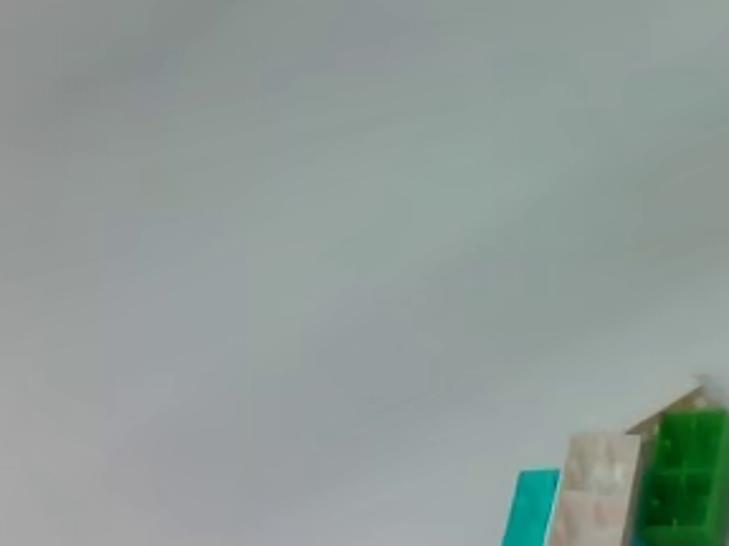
Depth of pixel 107,92 from the viewer? Roughly is fine. Reply in plain English.
Roughly 60 cm from the viewpoint.
Depth of pixel 459,147 from the viewer? Roughly is fine. Reply in plain English.
Roughly 47 cm from the viewpoint.
Depth of pixel 679,516 from the viewer? Roughly is fine. Reply in plain English.
Roughly 33 cm from the viewpoint.
Depth of pixel 368,168 from the viewer? Roughly is fine. Reply in plain English.
Roughly 48 cm from the viewpoint.
Depth of pixel 482,484 from the viewer? Roughly is fine. Reply in plain English.
Roughly 37 cm from the viewpoint.
Depth of pixel 553,473 from the viewer? Roughly is fine. Reply in plain English.
Roughly 35 cm from the viewpoint.
From this vantage point, how far off is pixel 94,127? Roughly is fine. Reply in plain English.
I'd say 58 cm.
